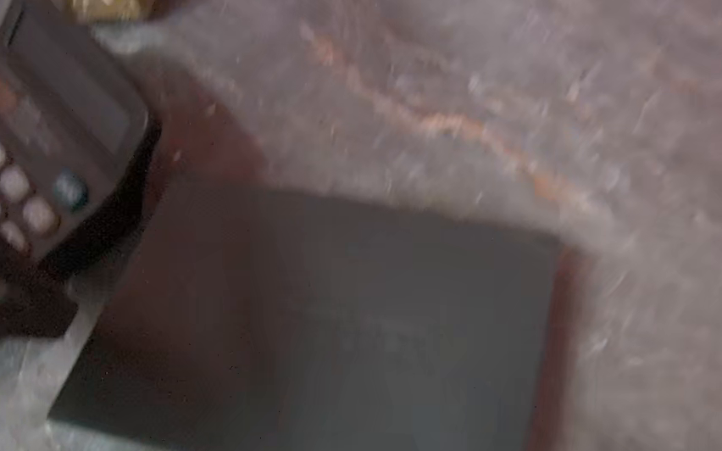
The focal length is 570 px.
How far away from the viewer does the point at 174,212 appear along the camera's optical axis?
0.25 meters

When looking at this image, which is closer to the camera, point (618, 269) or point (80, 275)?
point (618, 269)

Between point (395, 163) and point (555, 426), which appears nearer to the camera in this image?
point (555, 426)

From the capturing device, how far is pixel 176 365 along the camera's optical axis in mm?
210

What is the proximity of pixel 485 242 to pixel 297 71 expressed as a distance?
0.15 metres

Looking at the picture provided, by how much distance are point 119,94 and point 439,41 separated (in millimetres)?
152

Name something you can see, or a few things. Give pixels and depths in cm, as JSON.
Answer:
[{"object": "black calculator", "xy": [7, 179], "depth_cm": 27.2}]

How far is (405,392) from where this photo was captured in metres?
0.19

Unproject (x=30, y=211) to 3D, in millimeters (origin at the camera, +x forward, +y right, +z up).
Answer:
(261, -131, 3)

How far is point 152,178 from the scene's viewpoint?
0.29 metres

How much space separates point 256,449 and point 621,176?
0.18 m

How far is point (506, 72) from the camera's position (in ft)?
0.95

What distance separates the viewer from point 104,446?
0.23 metres

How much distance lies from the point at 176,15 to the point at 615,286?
27.7cm

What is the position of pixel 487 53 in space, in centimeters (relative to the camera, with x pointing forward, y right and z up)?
(30.0, 6.7, 8.1)

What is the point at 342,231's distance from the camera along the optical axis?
22.8 centimetres

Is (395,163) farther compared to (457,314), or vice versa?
(395,163)

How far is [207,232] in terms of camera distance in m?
0.24
